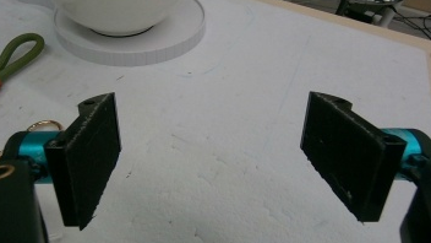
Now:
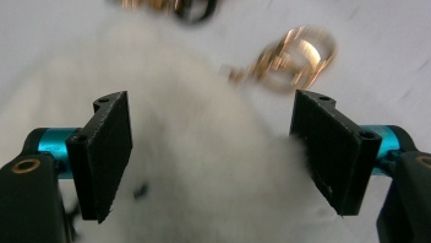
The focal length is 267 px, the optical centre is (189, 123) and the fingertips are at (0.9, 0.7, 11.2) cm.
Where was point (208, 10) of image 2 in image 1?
out of view
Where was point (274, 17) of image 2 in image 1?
[22, 118]
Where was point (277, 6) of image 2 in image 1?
[24, 110]
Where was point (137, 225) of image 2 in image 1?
out of view
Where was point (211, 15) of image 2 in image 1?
out of view
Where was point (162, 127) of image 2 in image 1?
out of view
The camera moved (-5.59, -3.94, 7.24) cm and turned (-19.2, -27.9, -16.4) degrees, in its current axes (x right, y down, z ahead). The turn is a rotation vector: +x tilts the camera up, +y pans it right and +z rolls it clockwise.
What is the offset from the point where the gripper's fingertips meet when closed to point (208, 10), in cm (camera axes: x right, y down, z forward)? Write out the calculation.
In image 1: out of view, so can't triangulate
Estimated depth: about 16.4 cm
Right of the camera = (x - centre x) * depth / focal length = (208 - 189) * 16.4 / 267 = 1.2 cm
Down from the camera = (y - centre y) * depth / focal length = (10 - 123) * 16.4 / 267 = -6.9 cm
From the fingertips = (right, down, depth) - fingertips = (1.2, -6.9, 16.4) - (0.9, 0.7, 11.2) = (0.3, -7.6, 5.2) cm
If I closed now, would that point be between the fingertips? no
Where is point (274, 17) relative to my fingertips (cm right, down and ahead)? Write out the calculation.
In image 1: (22, 118)
Lens distortion: small
With the camera's turn undone = (22, 118) rotated by (19.2, 27.9, 16.4) degrees = (182, 5)
Disparity in x = 182 - 274 = -92 px
Pixels from centre = 182 - 189 = -7 px
Depth = (focal length * move right - pixels from centre * move ahead) / disparity = (267 * (-5.59) - (-7) * 7.24) / (-92) = (-1492.53 - (-50.68)) / (-92) = -1441.85 / (-92) = 15.7 cm
Right of the camera = (x - centre x) * depth / focal length = (274 - 189) * 15.7 / 267 = 5.0 cm
Down from the camera = (y - centre y) * depth / focal length = (17 - 123) * 15.7 / 267 = -6.2 cm
From the fingertips = (right, down, depth) - fingertips = (5.0, -6.2, 15.7) - (0.9, 0.7, 11.2) = (4.1, -6.9, 4.5) cm
If I closed now, would that point be between the fingertips? no
